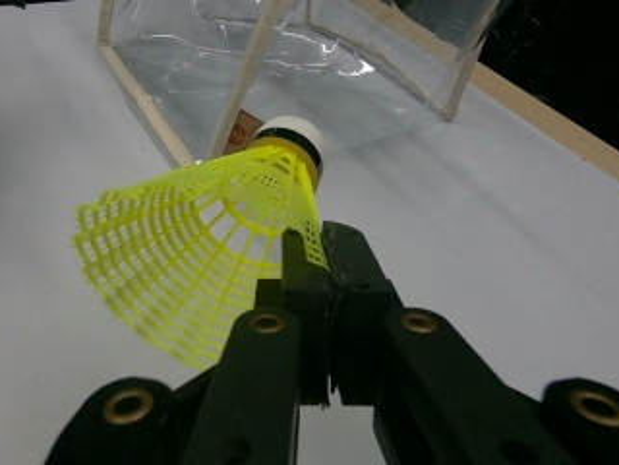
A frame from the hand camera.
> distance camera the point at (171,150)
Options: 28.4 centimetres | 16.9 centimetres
28.4 centimetres
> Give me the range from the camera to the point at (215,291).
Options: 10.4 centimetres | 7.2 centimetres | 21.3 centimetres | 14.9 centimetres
10.4 centimetres
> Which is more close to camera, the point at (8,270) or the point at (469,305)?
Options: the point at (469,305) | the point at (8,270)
the point at (8,270)
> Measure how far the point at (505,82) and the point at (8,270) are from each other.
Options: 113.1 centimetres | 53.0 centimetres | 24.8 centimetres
53.0 centimetres
